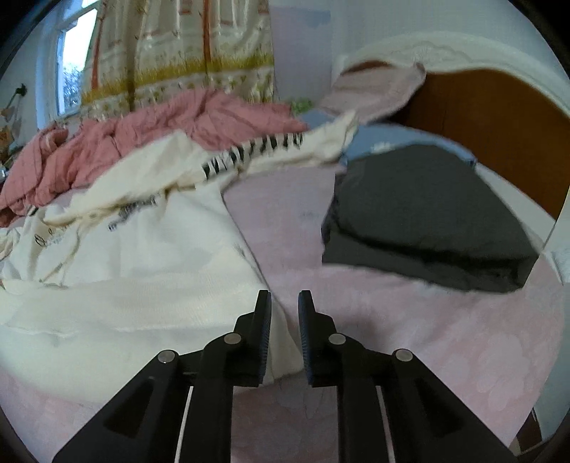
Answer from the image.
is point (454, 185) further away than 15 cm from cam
yep
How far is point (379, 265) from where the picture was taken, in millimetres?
211
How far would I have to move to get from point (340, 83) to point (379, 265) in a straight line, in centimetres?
110.5
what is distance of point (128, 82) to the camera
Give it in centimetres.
73.1
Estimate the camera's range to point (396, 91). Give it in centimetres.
55.5
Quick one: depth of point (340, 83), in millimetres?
901
